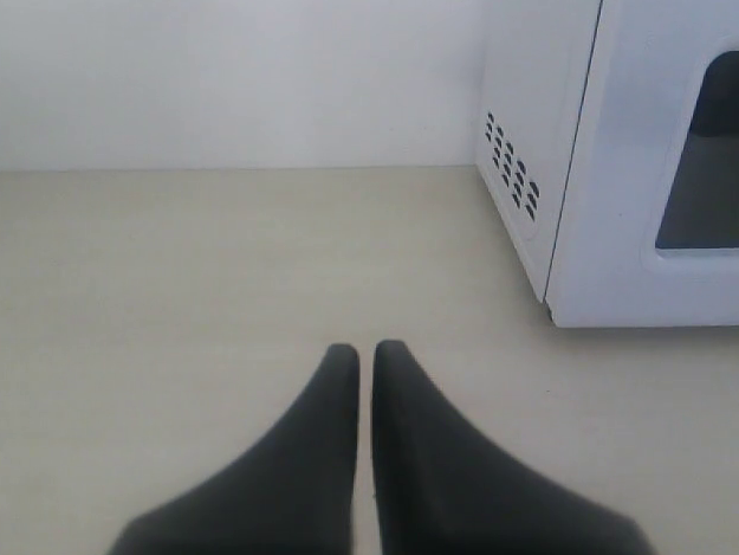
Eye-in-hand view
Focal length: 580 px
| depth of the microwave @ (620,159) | 24 cm |
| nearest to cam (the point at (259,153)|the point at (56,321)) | the point at (56,321) |
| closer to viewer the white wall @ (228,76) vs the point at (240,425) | the point at (240,425) |
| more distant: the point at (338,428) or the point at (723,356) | the point at (723,356) |
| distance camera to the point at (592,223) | 26 cm |
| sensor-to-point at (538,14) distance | 30 cm |
